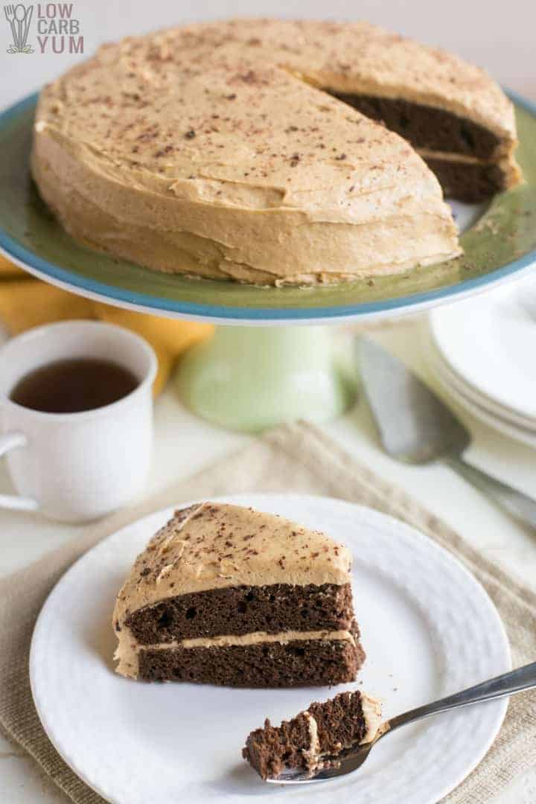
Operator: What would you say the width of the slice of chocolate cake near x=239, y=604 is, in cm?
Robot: ~7.8 centimetres
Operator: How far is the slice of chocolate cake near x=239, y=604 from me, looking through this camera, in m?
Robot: ~0.645 metres
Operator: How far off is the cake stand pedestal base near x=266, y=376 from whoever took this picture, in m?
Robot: ~0.829 metres
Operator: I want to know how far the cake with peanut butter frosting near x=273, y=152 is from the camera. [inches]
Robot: ~28.7 inches
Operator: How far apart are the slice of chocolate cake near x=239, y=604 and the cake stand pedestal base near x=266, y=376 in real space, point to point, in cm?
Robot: ~21.1 centimetres
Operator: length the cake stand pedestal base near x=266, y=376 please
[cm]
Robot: ~10.0 centimetres
